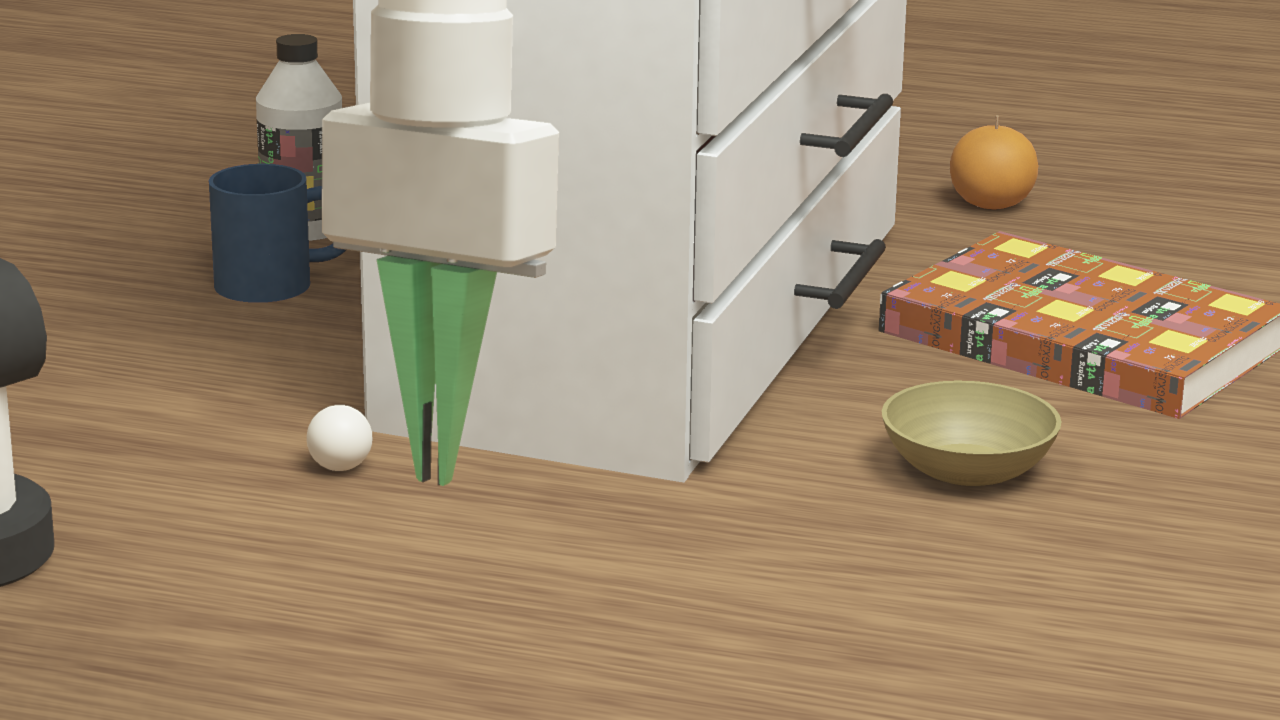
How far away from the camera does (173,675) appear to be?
56.22 inches

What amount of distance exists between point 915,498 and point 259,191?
0.57 metres

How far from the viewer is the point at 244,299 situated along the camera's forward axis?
1910mm

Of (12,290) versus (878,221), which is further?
(878,221)

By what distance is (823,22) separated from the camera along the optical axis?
1.76m

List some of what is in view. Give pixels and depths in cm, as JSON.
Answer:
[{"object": "mug", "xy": [262, 232], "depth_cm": 189.0}, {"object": "bowl", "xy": [970, 430], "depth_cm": 170.3}]

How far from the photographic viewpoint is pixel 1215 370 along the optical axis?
1.78 metres

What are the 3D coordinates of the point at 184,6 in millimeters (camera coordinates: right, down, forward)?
(-435, -337, 2603)

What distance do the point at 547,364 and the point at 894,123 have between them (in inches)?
17.96

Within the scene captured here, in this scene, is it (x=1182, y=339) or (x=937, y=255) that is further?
(x=937, y=255)

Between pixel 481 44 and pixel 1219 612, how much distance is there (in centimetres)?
60.1

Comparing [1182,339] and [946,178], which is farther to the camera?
[946,178]

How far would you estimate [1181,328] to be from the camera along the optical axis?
181.2cm

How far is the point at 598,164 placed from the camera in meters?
1.59

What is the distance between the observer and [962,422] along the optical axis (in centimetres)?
170.5

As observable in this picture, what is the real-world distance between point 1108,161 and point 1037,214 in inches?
5.86

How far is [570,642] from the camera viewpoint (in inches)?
57.72

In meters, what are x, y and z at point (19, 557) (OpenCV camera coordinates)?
(-0.344, 0.110, 1.514)
